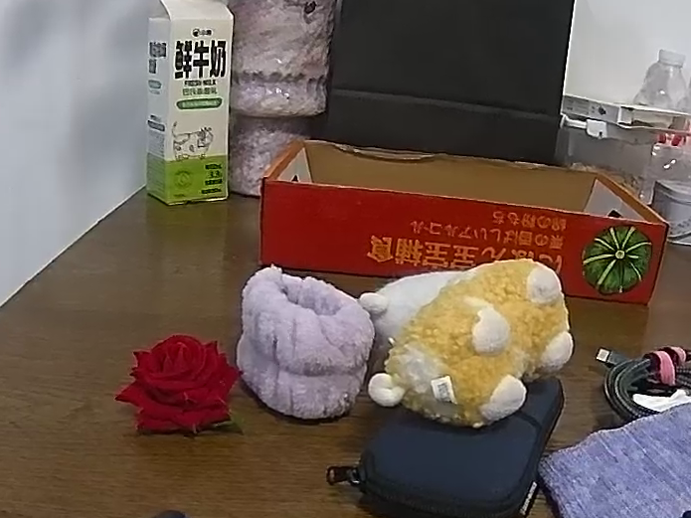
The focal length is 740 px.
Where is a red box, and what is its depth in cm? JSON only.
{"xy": [336, 208], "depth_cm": 56.1}
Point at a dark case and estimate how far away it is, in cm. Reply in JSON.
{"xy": [435, 477], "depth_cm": 29.5}
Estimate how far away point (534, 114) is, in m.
0.786
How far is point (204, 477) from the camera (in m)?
0.314
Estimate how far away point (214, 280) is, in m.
0.545
